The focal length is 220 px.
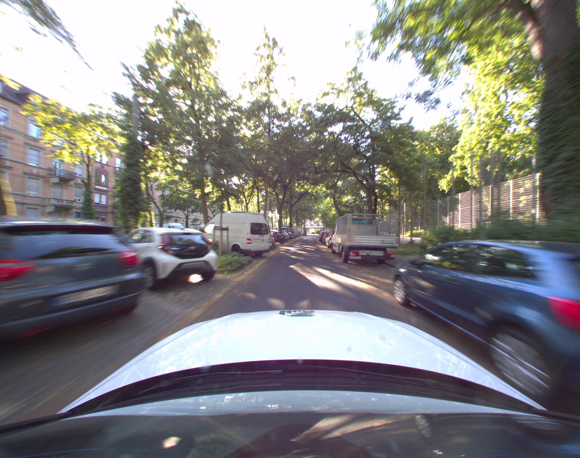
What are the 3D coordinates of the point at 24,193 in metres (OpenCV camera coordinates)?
(-32.43, -4.02, 26.11)

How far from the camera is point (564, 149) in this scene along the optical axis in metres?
6.23

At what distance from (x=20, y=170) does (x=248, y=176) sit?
34.4m

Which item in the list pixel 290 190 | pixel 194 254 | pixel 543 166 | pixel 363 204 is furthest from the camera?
pixel 290 190

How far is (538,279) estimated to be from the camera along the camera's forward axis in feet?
6.50

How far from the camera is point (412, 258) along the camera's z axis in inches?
156

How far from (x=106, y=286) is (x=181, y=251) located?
242 cm

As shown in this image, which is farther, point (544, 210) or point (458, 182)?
point (458, 182)

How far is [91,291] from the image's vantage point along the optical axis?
9.92 feet

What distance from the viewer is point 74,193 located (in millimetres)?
31873

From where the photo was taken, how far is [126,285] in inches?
129

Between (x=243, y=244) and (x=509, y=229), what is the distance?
10.3 metres

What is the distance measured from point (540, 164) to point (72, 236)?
1152cm

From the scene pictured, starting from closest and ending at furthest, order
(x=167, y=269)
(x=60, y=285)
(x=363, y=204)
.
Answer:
1. (x=60, y=285)
2. (x=167, y=269)
3. (x=363, y=204)

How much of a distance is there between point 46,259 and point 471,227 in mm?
10929

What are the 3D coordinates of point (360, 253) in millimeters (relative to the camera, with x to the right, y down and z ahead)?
(2891, 1105, 9396)

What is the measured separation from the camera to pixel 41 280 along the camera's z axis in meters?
2.63

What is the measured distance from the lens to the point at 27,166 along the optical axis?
2634 cm

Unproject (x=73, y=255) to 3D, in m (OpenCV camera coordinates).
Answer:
(-2.91, 0.37, 2.86)

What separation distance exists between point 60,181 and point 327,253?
38469mm

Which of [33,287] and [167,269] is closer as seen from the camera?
[33,287]

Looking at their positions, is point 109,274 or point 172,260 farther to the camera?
point 172,260

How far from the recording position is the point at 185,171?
358 inches
